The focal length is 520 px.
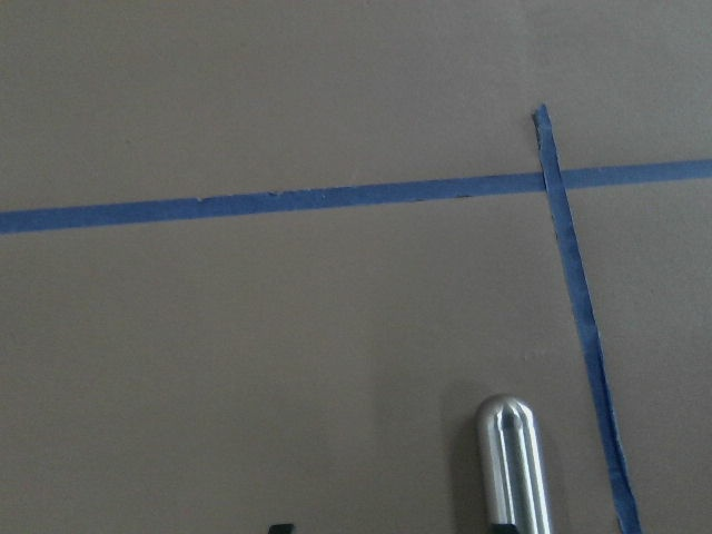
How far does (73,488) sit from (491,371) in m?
0.175

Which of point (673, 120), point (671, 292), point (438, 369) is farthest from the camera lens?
point (673, 120)

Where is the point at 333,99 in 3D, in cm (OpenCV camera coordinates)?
(-1.1, -8.2, 24.8)

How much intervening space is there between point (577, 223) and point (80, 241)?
22.6 cm

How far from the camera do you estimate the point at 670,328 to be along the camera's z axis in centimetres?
24.4

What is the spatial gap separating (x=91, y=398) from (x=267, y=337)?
0.072 m

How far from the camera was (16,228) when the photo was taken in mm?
216

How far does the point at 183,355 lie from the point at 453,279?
0.122 meters

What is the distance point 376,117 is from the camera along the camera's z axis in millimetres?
249

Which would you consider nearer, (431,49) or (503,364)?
(503,364)

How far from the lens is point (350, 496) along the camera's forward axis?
8.26 inches

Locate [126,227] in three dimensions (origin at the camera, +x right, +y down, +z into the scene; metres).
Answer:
(-0.099, -0.018, 0.222)

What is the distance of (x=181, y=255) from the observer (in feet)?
0.729

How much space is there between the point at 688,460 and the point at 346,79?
23.6 centimetres

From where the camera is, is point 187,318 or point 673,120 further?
point 673,120

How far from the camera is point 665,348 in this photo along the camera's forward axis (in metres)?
0.241

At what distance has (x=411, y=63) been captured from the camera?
0.846 feet

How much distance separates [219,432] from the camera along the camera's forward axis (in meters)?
0.209

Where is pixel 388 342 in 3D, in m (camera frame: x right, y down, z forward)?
(0.014, 0.031, 0.226)

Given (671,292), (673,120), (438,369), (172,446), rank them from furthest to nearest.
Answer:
(673,120)
(671,292)
(438,369)
(172,446)

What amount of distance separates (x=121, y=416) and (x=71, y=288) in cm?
5.7

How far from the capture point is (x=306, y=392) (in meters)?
0.216

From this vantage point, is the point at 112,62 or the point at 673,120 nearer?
the point at 112,62
